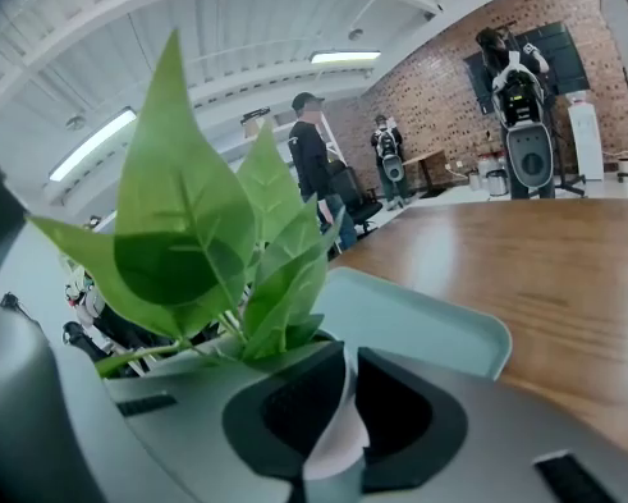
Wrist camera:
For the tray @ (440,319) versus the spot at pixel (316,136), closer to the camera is the tray @ (440,319).
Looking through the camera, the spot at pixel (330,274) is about 41.9 centimeters away.
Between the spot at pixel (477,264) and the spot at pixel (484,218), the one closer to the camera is the spot at pixel (477,264).
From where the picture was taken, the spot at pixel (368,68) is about 282.8 centimeters away.
